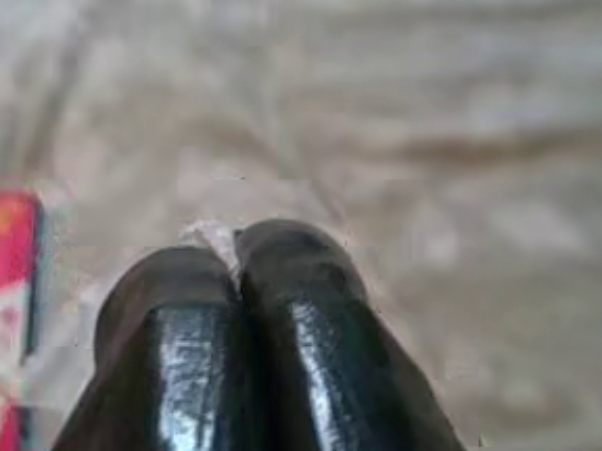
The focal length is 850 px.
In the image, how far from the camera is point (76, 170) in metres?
0.363

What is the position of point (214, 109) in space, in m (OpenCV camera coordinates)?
(-0.041, -0.054, 0.396)

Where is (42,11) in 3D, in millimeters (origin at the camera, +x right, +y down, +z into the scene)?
(-138, -114, 445)

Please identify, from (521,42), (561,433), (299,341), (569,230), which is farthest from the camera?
(521,42)

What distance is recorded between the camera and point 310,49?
43.3 centimetres

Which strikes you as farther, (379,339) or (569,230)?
(569,230)

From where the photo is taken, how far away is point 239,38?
436 millimetres

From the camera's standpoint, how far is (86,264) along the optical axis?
0.324m

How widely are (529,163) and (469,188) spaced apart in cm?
3.2

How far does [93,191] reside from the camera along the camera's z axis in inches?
13.94

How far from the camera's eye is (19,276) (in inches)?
12.22

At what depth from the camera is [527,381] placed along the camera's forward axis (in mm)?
298

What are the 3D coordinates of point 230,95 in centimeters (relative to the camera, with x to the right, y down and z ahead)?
(-3.4, -6.1, 40.4)

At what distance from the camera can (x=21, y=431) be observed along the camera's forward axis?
26.7cm

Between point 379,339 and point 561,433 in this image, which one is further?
point 561,433

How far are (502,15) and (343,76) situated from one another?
0.322 feet

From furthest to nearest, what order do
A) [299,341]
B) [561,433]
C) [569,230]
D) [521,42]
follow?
[521,42] → [569,230] → [561,433] → [299,341]

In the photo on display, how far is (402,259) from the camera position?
336 mm

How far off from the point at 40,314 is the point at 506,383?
169 mm

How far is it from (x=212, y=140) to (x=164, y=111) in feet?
0.100

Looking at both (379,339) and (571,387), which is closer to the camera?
(379,339)

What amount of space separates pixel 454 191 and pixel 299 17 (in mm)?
144

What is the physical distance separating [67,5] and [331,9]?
5.54 inches
